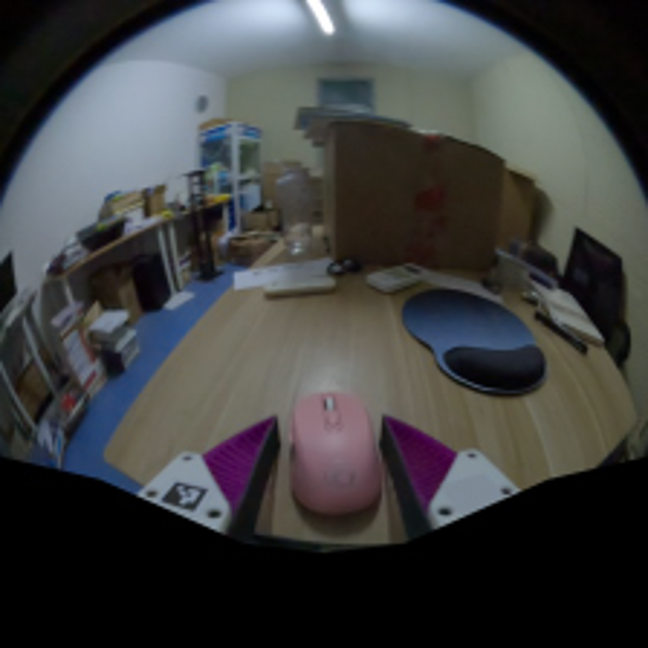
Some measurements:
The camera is 186 mm above the table.
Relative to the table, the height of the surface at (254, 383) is 0 mm.
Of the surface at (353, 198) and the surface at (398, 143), the surface at (398, 143) is higher.
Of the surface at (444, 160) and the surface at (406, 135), the surface at (406, 135) is higher.
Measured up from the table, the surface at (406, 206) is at 135 mm.
